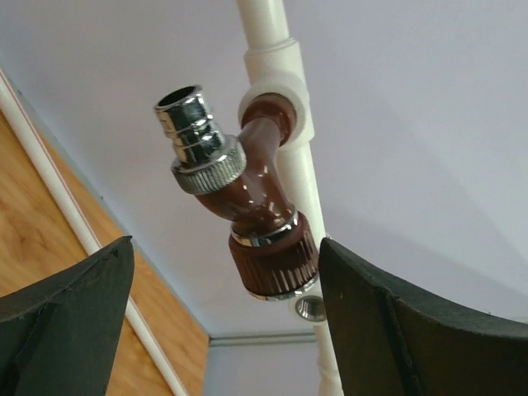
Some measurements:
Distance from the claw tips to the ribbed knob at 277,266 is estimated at 0.023 m.
